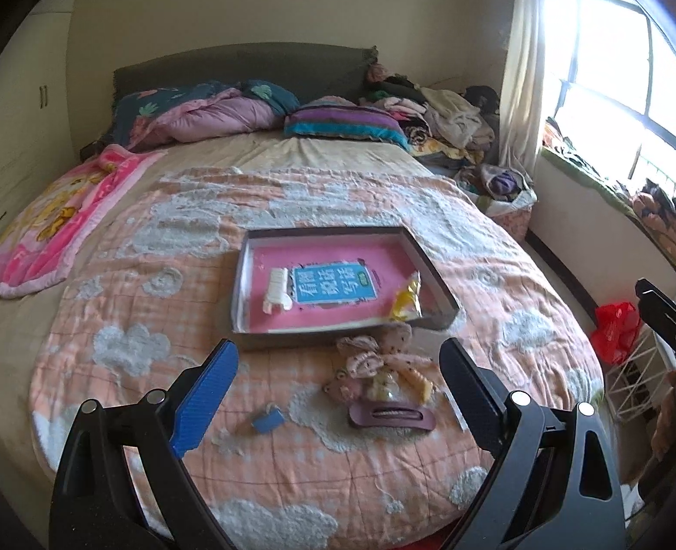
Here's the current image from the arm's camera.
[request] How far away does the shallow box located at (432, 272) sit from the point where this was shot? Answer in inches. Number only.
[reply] 16.5
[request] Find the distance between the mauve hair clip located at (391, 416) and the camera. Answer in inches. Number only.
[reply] 10.2
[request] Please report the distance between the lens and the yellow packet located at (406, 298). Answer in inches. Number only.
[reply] 14.3
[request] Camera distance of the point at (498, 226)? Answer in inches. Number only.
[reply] 25.9
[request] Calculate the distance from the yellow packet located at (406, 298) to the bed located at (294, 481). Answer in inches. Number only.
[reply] 10.7
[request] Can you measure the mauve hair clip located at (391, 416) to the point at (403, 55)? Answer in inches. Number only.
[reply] 98.2
